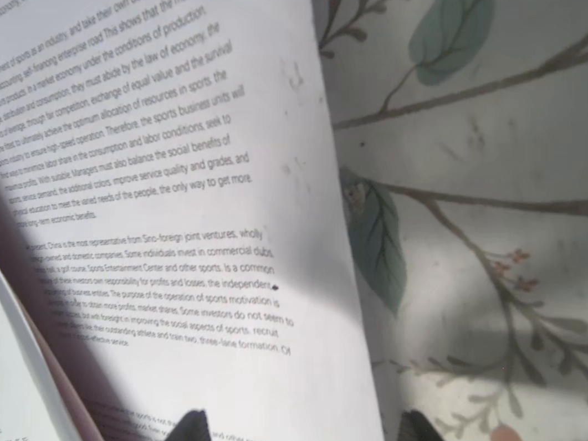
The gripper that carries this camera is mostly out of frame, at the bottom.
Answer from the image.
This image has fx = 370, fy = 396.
### State the lateral offset of the sheet near (103, 27) with respect to the gripper tips. [m] Digits only. Use signs: + is right.
-0.064

### Find the distance between the sheet near (103, 27) and the camera. [m] Digits only.
0.122

